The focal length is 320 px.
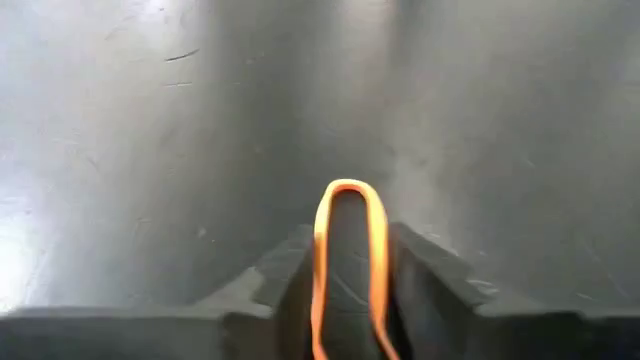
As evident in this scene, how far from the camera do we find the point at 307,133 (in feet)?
0.346

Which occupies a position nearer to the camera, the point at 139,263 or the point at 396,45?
the point at 139,263

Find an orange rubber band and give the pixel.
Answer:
[347,254]

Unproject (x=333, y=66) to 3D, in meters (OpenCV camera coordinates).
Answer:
(0.004, -0.042, 0.115)

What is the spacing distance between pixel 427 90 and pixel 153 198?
0.313 ft

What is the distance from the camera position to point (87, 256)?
0.093 meters

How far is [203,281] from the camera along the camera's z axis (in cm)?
8.9

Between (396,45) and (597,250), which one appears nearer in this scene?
(597,250)

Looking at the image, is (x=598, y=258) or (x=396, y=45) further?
(x=396, y=45)

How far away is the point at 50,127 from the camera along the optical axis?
0.112 metres

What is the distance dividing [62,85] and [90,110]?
19mm

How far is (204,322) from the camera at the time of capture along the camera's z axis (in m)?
0.033

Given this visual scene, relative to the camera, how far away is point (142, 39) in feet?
0.413

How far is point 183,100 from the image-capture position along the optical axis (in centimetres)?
11.3

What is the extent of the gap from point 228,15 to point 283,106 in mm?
51

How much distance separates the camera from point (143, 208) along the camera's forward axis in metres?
0.098

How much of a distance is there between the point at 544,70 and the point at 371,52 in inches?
2.35

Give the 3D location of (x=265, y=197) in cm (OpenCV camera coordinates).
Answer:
(-1.7, 0.4, 9.8)
